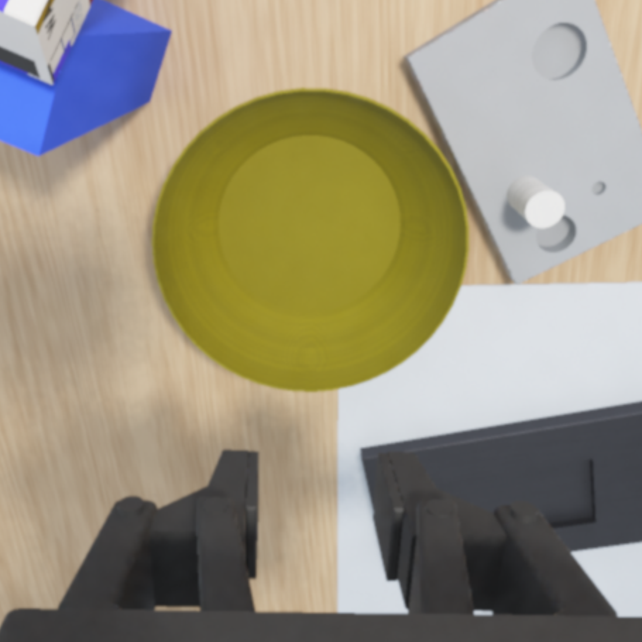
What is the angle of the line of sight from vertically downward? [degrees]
24
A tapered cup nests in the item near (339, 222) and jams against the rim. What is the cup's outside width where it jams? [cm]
13.0
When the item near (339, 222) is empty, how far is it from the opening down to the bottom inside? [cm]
3.9
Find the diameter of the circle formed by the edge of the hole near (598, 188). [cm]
0.6
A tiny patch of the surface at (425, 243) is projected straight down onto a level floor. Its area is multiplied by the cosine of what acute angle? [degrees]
55
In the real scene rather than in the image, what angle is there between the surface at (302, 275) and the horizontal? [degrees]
0
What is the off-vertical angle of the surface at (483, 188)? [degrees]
90
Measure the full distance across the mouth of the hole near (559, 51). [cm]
2.2
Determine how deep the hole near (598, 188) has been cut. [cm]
0.4
